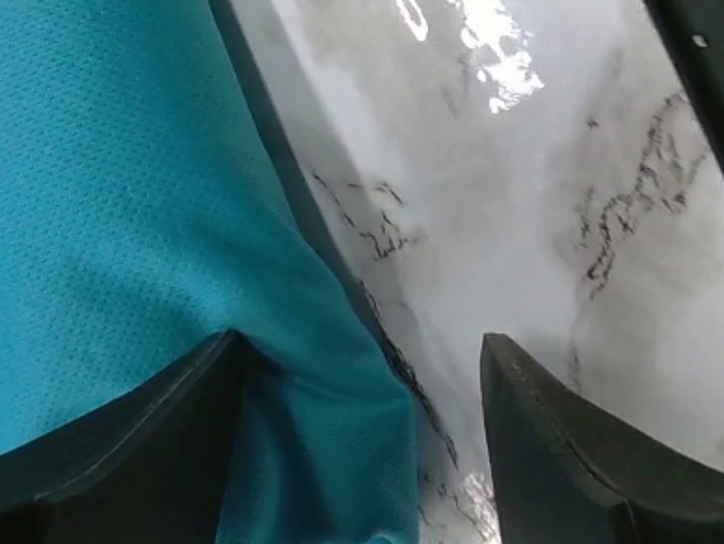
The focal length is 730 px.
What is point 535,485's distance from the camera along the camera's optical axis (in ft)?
0.324

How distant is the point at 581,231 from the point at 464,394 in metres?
0.045

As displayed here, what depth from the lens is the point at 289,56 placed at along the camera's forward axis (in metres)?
0.170

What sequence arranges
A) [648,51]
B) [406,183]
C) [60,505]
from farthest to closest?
[406,183] > [648,51] > [60,505]

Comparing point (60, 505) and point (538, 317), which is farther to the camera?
point (538, 317)

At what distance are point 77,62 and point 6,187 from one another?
3.0 cm

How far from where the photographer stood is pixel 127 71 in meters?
0.149

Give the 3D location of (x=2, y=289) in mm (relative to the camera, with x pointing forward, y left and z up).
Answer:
(153, 74, -4)

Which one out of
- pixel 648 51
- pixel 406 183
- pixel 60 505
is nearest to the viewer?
pixel 60 505

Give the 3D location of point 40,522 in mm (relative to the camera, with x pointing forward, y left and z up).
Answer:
(68, 29, -23)

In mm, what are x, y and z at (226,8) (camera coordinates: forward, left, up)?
(176, 33, 64)

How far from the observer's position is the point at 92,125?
0.148 m

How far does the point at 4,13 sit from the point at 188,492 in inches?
4.15

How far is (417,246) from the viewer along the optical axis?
163mm

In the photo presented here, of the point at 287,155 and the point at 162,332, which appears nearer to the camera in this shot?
the point at 162,332

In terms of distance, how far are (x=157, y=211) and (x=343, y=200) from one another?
0.043 m

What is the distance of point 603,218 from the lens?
144 mm

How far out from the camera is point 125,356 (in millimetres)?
148

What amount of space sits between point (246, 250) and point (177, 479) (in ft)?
0.181

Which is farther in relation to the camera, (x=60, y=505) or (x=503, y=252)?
(x=503, y=252)

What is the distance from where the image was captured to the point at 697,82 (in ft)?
0.434

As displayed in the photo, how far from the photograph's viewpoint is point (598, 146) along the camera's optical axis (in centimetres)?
14.2

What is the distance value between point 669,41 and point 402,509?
0.357ft
